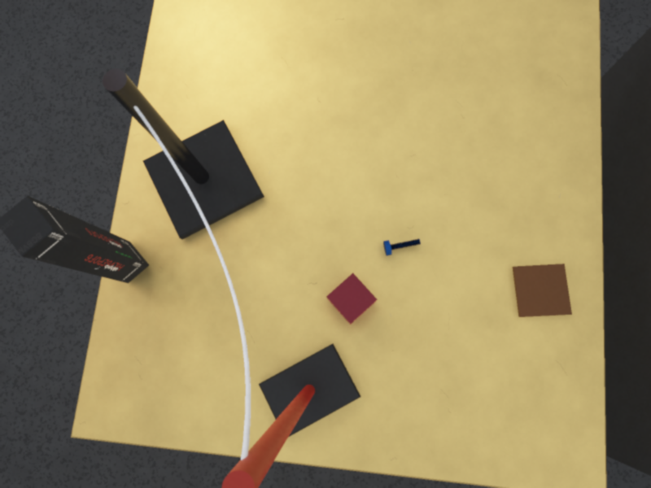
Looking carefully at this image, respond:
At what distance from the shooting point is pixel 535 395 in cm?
56.3

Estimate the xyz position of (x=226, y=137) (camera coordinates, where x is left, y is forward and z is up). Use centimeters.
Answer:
(13.2, 63.0, 14.3)

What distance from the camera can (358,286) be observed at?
556 mm

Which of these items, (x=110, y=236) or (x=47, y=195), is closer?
(x=110, y=236)

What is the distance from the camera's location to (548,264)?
0.589 metres

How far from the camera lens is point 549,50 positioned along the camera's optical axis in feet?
2.134

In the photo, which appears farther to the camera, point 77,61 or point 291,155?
point 77,61

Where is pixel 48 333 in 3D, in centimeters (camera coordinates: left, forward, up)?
(81.8, 139.6, -26.3)

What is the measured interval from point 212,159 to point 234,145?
0.035 m

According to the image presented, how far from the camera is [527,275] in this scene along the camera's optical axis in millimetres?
587

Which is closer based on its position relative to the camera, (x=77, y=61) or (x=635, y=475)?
(x=635, y=475)

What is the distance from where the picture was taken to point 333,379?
56.3 cm

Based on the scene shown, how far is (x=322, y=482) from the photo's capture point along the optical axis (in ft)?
4.207

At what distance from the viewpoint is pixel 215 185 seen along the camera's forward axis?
0.618 metres

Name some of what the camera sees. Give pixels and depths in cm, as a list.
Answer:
- tile (541, 290): 58.3 cm
- cube (351, 298): 55.3 cm
- box (69, 241): 44.6 cm
- bolt (399, 246): 59.3 cm

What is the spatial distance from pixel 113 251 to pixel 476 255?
432 millimetres

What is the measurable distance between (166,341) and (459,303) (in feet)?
1.214

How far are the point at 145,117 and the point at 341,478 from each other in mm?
1152
